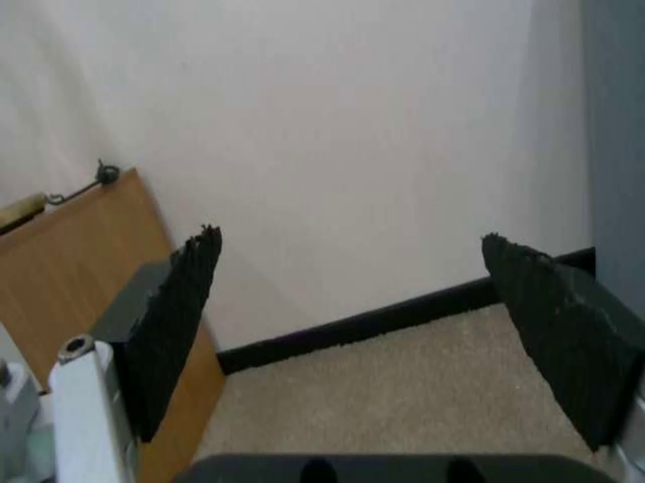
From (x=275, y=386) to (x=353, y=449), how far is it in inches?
9.65

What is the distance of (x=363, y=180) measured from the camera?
0.64 metres

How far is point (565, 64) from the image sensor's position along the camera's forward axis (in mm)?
516

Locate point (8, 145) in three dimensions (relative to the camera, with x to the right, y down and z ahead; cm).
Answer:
(-70.9, -16.4, 73.6)

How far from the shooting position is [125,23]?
1.978 ft

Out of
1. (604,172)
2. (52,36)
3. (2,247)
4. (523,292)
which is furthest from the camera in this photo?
(52,36)

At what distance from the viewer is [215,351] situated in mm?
811

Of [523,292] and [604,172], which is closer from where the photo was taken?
[523,292]

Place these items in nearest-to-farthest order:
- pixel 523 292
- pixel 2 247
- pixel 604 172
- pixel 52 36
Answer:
pixel 523 292 → pixel 2 247 → pixel 604 172 → pixel 52 36

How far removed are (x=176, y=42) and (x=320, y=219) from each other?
369 mm

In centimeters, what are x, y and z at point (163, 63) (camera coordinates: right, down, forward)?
(-30.2, -25.6, 61.8)

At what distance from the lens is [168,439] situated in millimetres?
629

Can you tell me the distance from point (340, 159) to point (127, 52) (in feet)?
1.43

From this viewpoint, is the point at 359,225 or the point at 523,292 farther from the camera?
the point at 359,225

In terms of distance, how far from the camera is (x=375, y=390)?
0.63m

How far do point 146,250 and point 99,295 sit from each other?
0.416ft

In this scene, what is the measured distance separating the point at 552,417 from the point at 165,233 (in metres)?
0.76

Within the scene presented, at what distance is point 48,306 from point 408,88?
624 millimetres

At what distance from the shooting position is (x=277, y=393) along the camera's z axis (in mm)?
722

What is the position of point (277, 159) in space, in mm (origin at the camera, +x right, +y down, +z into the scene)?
(-90, -123, 649)

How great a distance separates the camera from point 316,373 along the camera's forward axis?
72.4 centimetres

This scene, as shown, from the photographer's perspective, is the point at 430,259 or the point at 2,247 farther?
the point at 430,259

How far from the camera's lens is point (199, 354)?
2.485 ft
